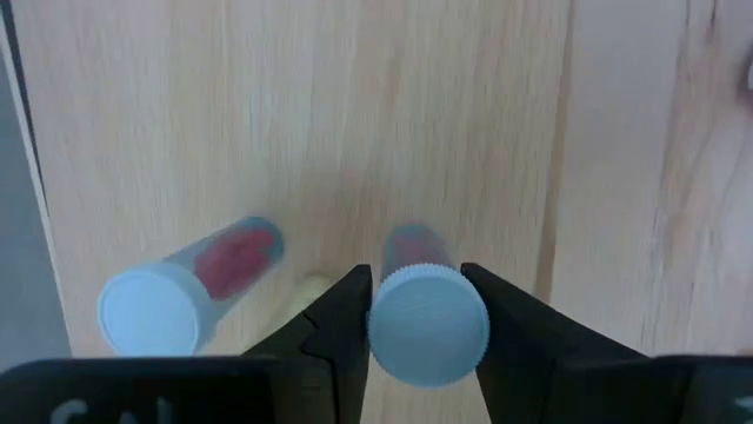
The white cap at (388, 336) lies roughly 3.4 centimetres from the fingertips.
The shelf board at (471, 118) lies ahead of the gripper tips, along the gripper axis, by 3.8 centimetres.
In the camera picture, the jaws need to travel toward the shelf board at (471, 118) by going up.
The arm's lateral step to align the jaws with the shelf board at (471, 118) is 2.1 centimetres to the right.
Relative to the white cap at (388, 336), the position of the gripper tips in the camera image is higher.
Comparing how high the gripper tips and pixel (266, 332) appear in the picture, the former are higher.
